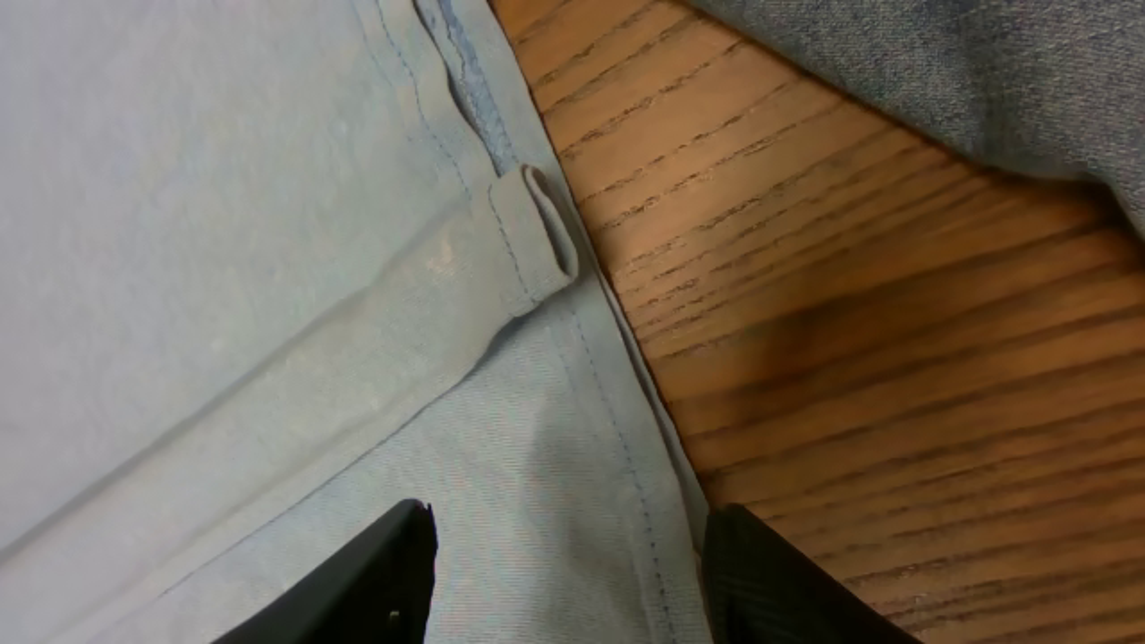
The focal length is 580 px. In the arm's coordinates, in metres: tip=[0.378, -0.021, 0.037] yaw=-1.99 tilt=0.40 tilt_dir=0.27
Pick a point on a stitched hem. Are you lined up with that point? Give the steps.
Stitched hem: pixel (616, 446)
Where the gripper would land: (615, 444)
Gap right in the image ≈ 0.000 m
Gap up in the image ≈ 0.000 m
Image right, in the arm's axes = (cos(yaw), sin(yaw)) = (cos(-1.99), sin(-1.99)) = (-0.407, -0.913)
Image up, in the arm's axes = (-sin(yaw), cos(yaw)) = (0.913, -0.407)
Move = gap right × image right + gap up × image up = 0.000 × (-0.407, -0.913) + 0.000 × (0.913, -0.407) = (0.000, 0.000) m
New position = tip + move = (0.378, -0.021) + (0.000, 0.000) = (0.378, -0.021) m
Distance to move = √(0.000² + 0.000²) = 0.000 m
Lined up (within 0.02 m)? 0.000 < 0.02, so yes
